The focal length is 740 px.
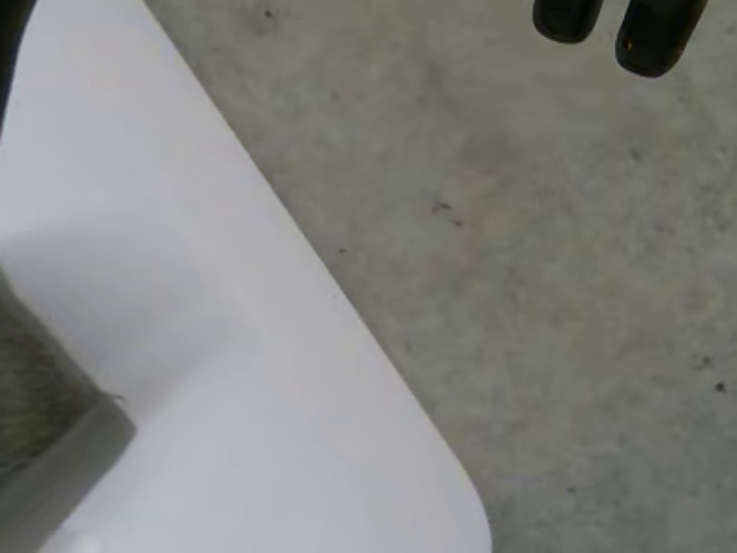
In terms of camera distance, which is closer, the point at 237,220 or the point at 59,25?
the point at 59,25

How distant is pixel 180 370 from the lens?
37.0 cm

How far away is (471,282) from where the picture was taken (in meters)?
0.588

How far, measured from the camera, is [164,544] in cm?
30.4

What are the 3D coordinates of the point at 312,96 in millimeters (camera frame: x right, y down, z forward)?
(-44, -141, 570)

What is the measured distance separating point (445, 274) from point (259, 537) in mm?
289

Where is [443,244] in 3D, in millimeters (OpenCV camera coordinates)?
(59, -26, 584)

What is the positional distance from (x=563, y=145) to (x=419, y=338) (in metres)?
0.191

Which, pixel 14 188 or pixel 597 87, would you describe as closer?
pixel 14 188

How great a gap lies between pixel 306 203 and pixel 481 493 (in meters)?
0.285

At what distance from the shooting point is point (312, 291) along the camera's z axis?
0.550m

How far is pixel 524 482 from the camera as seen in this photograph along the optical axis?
62.8 cm

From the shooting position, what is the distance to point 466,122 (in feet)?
1.817

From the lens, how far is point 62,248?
0.346 m

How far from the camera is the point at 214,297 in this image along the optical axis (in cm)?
43.4

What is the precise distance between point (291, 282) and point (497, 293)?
0.167m

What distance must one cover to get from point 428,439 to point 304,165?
23.7cm

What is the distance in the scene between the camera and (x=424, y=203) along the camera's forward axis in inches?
22.72

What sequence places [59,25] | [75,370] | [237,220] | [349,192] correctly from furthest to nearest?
[349,192]
[237,220]
[59,25]
[75,370]

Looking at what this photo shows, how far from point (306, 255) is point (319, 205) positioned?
0.045m

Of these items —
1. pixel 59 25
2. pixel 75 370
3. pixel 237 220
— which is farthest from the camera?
pixel 237 220

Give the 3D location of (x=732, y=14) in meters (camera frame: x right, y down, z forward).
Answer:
(0.250, -0.180, 0.499)

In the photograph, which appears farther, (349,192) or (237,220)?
(349,192)
